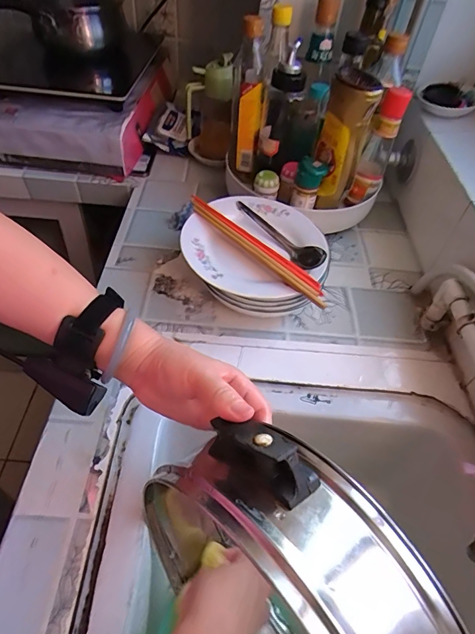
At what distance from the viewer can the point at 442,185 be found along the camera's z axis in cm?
62.0

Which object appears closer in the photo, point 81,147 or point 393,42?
point 393,42

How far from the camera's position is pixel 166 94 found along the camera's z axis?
925 mm

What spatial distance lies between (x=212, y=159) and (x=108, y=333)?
552 mm

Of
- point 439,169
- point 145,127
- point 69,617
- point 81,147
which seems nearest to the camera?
point 69,617

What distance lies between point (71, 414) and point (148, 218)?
0.371 meters

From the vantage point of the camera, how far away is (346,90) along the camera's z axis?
0.509 m

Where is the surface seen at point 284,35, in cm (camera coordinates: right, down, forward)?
(7.4, -43.8, 63.0)

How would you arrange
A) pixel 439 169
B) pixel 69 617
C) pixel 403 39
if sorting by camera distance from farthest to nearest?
pixel 439 169 > pixel 403 39 > pixel 69 617

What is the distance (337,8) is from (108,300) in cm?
56.4

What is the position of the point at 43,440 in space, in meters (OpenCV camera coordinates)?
(-0.208, 0.133, 0.436)

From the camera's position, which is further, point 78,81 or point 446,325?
point 78,81

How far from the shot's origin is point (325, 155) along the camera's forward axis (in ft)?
1.955

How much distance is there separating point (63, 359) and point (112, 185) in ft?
1.626

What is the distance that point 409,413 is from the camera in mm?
499

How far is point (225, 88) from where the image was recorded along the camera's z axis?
0.704 metres

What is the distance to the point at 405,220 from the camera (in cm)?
72.8

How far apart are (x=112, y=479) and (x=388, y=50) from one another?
670 mm

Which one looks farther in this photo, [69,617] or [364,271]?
[364,271]

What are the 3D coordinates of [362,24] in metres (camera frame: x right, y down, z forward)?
(0.186, -0.435, 0.602)

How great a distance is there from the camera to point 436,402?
1.655 feet

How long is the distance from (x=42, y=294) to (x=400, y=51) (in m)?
0.572

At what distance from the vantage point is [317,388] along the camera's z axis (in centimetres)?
50.1
